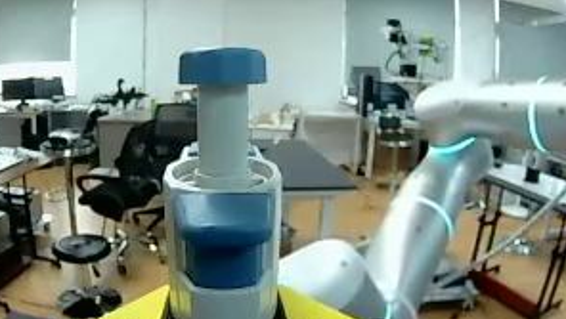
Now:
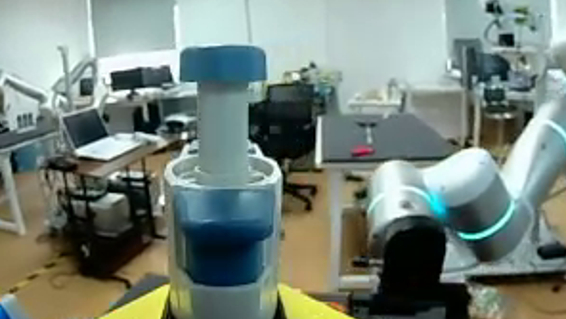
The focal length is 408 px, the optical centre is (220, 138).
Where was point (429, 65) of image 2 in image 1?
[324, 91]
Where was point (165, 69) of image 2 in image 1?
[57, 81]
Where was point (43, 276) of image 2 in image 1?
out of view
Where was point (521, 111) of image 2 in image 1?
[416, 140]
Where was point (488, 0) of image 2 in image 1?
[392, 30]
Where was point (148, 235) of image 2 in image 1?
[28, 256]
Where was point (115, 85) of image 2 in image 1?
[6, 94]
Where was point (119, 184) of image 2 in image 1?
[0, 200]
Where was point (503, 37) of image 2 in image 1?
[405, 67]
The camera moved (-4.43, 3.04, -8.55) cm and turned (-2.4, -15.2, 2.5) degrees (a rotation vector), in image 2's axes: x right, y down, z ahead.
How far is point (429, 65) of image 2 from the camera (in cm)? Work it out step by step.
Match in image 1: (324, 91)
Lens distortion: too large to triangulate
Depth by eye ≈ 466.9 cm
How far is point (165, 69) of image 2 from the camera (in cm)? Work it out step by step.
Match in image 1: (57, 81)
Lens distortion: too large to triangulate
Depth by eye ≈ 583.2 cm
